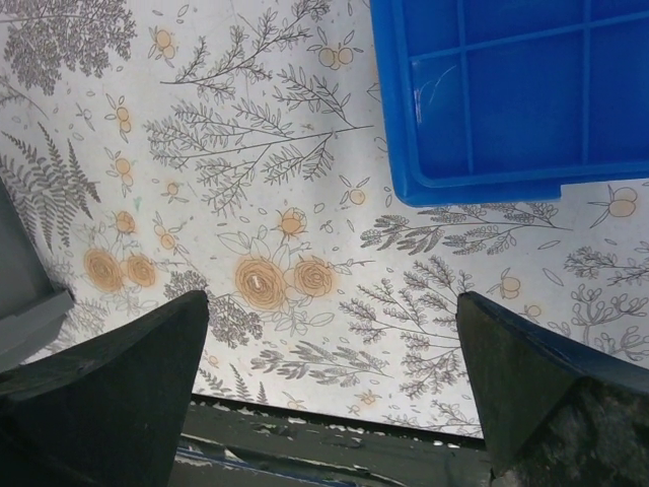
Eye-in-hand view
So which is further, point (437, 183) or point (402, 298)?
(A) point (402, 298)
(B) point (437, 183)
A
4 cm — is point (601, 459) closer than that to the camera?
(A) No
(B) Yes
A
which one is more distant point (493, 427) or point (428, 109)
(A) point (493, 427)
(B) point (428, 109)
B
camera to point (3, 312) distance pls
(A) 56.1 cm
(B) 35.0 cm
B
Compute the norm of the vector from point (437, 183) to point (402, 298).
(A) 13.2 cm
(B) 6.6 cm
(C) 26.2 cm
A
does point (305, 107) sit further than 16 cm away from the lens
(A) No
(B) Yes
B
